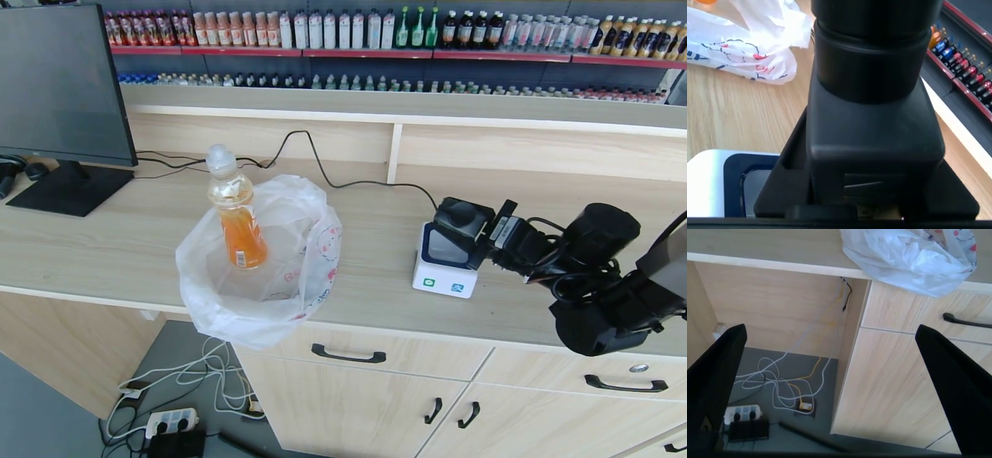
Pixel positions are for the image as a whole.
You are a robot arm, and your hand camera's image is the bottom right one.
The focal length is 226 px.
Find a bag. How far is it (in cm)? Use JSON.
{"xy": [908, 248], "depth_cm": 32.0}
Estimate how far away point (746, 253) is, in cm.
43.1
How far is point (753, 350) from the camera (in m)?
1.38
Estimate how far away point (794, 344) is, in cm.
130.5
